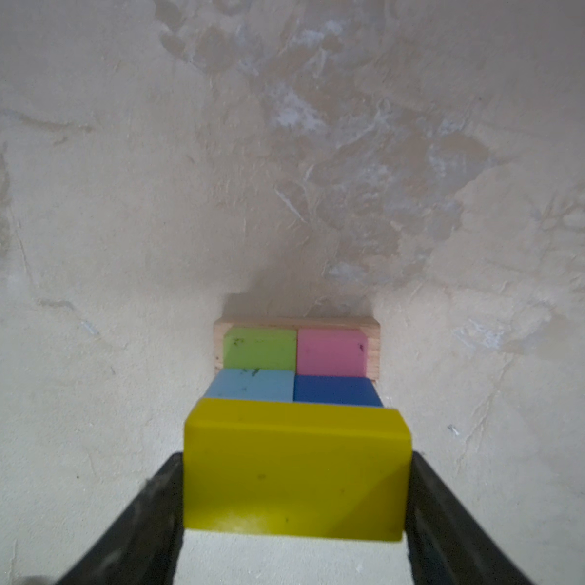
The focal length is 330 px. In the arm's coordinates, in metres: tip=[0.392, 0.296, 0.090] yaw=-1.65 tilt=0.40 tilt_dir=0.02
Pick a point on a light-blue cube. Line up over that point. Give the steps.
Light-blue cube: pixel (249, 384)
Where the gripper would land: (291, 476)
Offset right in the image: about -0.015 m
Offset up in the image: about 0.016 m
Image right, in the arm's axes = (cos(yaw), sin(yaw)) = (cos(-1.65), sin(-1.65)) = (-0.079, -0.997)
Image up, in the arm's axes = (-sin(yaw), cos(yaw)) = (0.997, -0.079)
Move = offset right * image right + offset up * image up = -0.015 * (-0.079, -0.997) + 0.016 * (0.997, -0.079) = (0.017, 0.014) m
Target = tip + move = (0.392, 0.296) + (0.017, 0.014) = (0.409, 0.310) m
Length of the move = sqrt(0.017^2 + 0.014^2) = 0.022 m
Lined up before the move (within 0.02 m)? 0.022 >= 0.02, so no
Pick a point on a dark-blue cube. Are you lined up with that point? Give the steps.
Dark-blue cube: pixel (315, 388)
Where the gripper would land: (291, 476)
Offset right in the image: about 0.008 m
Offset up in the image: about 0.014 m
Image right, in the arm's axes = (cos(yaw), sin(yaw)) = (cos(-1.65), sin(-1.65)) = (-0.079, -0.997)
Image up, in the arm's axes = (-sin(yaw), cos(yaw)) = (0.997, -0.079)
Move = offset right * image right + offset up * image up = 0.008 * (-0.079, -0.997) + 0.014 * (0.997, -0.079) = (0.013, -0.009) m
Target = tip + move = (0.392, 0.296) + (0.013, -0.009) = (0.405, 0.287) m
Length of the move = sqrt(0.013^2 + (-0.009)^2) = 0.016 m
Lined up (within 0.02 m)? 0.016 < 0.02, so yes
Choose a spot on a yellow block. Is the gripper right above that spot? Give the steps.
Yellow block: pixel (288, 468)
Where the gripper would land: (291, 476)
Offset right in the image: about 0.000 m
Offset up in the image: about 0.006 m
Image right, in the arm's axes = (cos(yaw), sin(yaw)) = (cos(-1.65), sin(-1.65)) = (-0.079, -0.997)
Image up, in the arm's axes = (-sin(yaw), cos(yaw)) = (0.997, -0.079)
Move = offset right * image right + offset up * image up = 0.000 * (-0.079, -0.997) + 0.006 * (0.997, -0.079) = (0.006, 0.000) m
Target = tip + move = (0.392, 0.296) + (0.006, 0.000) = (0.398, 0.296) m
Length of the move = sqrt(0.006^2 + 0.000^2) = 0.006 m
Lined up (within 0.02 m)? 0.006 < 0.02, so yes
